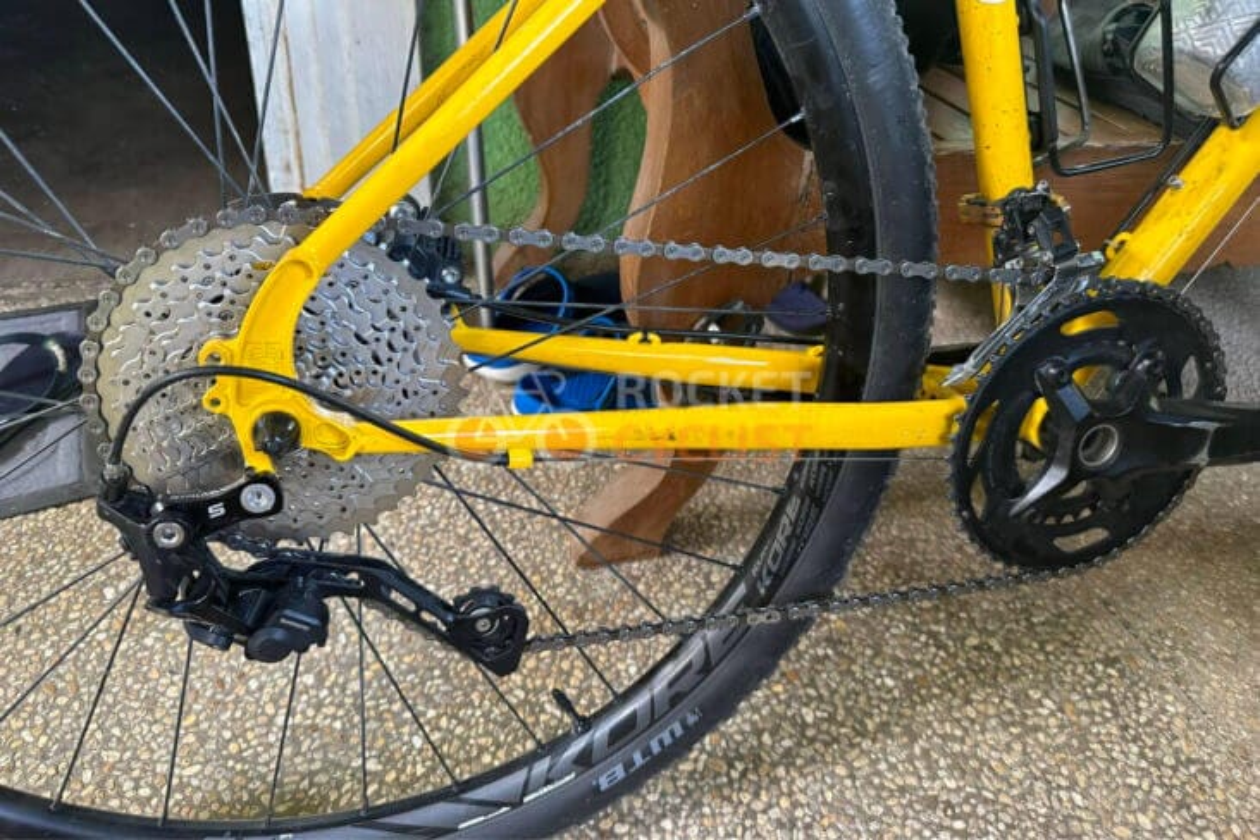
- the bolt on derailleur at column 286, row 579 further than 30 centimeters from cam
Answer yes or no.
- yes
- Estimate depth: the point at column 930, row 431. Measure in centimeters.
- 72.6 centimeters
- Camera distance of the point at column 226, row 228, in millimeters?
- 642 millimeters
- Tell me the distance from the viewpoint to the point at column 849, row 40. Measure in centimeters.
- 63.9 centimeters
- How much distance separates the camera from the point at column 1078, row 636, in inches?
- 37.3 inches
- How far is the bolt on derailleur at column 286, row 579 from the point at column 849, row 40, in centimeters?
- 39.7 centimeters
